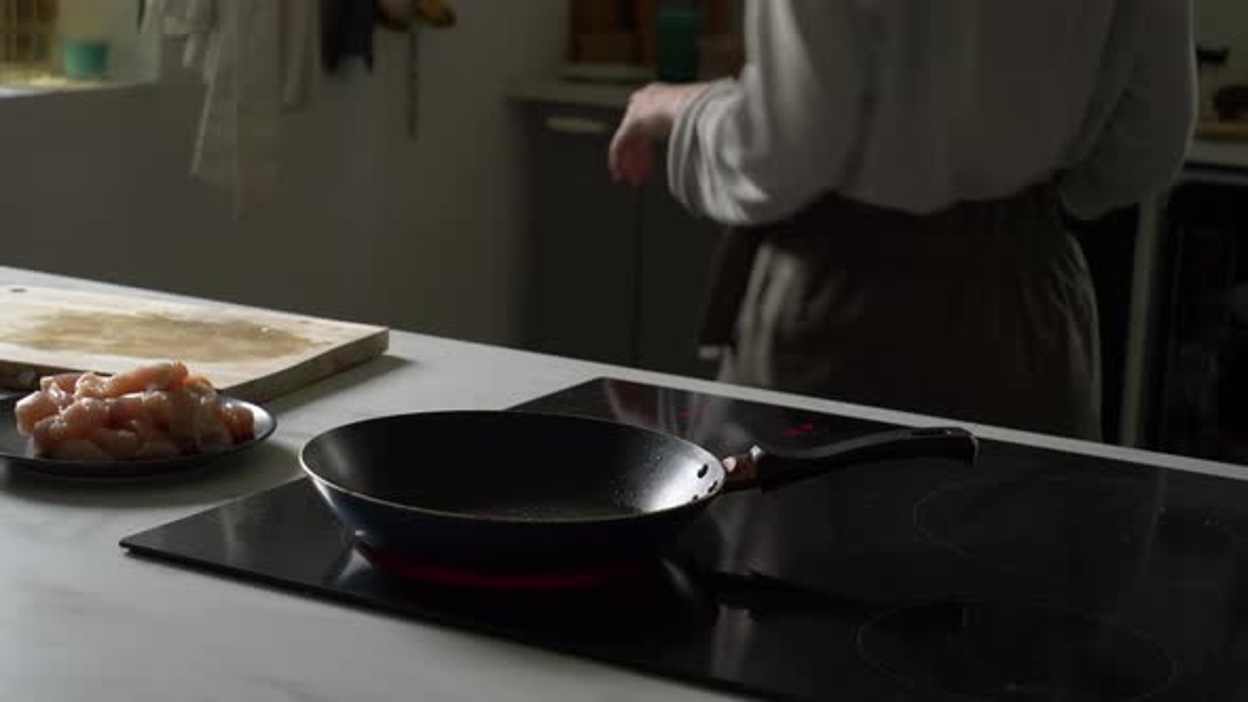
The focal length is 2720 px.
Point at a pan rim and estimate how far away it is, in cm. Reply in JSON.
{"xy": [515, 521], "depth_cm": 156.9}
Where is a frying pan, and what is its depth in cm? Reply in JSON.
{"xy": [555, 481], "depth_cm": 180.2}
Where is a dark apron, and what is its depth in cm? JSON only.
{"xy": [914, 313], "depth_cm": 275.7}
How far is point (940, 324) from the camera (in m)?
2.76
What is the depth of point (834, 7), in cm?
260.0
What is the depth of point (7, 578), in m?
1.63
